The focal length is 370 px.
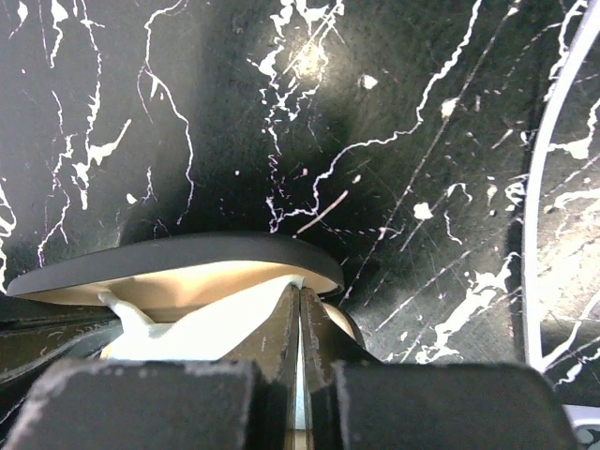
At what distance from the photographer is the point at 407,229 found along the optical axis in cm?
13.7

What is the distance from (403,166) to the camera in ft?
0.42

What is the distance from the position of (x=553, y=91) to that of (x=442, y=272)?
69mm

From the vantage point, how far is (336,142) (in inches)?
5.24

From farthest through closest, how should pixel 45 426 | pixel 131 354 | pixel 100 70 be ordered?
pixel 131 354 → pixel 100 70 → pixel 45 426

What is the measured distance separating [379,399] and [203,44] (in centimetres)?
13.9

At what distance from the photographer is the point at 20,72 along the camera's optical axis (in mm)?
171

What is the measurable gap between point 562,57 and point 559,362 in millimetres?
108

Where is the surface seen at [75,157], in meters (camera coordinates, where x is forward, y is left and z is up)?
(0.182, 0.114, 0.036)

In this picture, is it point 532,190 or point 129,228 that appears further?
point 129,228

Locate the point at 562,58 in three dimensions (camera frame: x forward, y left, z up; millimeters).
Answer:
(101, -72, 47)

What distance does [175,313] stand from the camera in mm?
184

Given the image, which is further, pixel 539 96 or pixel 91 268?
pixel 91 268

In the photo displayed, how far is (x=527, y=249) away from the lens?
0.408 feet

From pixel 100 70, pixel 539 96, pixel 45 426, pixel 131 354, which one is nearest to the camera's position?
pixel 45 426

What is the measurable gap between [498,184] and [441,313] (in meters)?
0.06

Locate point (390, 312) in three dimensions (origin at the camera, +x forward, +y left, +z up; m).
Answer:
(0.155, -0.037, -0.035)

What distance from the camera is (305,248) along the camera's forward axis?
13.4 centimetres

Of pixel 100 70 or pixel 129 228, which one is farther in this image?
pixel 129 228

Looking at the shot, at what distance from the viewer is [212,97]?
143 mm

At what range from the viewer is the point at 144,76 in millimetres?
149
